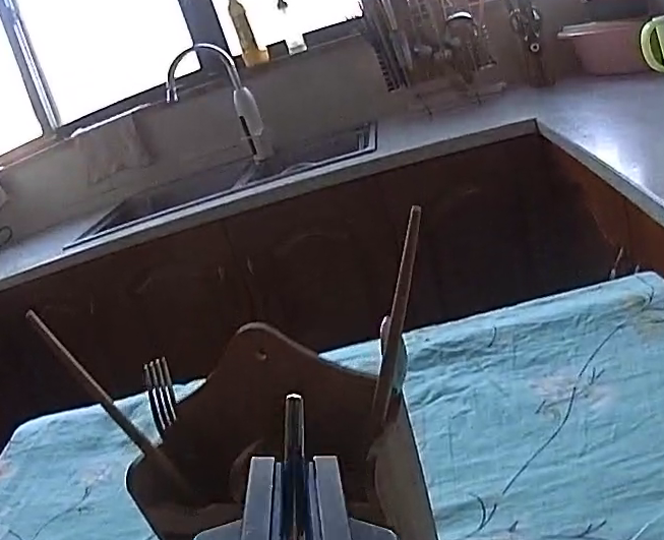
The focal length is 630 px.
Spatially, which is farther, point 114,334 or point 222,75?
point 222,75

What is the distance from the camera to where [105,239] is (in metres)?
1.410

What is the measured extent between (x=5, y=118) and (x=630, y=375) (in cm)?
220.0

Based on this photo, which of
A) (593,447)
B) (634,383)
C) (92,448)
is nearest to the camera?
(593,447)

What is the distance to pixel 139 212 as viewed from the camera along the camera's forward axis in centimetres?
161.5

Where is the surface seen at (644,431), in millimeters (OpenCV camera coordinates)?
(230, 113, 407)

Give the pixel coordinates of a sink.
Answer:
(253,179)

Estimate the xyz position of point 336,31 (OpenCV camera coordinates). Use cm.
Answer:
(2.0, -69.9, 174.2)

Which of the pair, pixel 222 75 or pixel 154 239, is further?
pixel 222 75

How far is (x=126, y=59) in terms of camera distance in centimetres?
194.2

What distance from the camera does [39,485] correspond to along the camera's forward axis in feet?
1.897

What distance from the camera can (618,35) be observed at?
4.457 feet

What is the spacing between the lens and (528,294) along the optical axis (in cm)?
133.9

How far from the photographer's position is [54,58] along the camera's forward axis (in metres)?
1.955

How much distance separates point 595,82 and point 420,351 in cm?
110.5

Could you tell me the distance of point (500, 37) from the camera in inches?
59.80

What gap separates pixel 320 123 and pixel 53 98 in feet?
3.290

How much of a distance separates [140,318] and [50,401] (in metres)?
0.402

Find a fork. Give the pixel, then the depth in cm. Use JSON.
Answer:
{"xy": [157, 393], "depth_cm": 35.4}
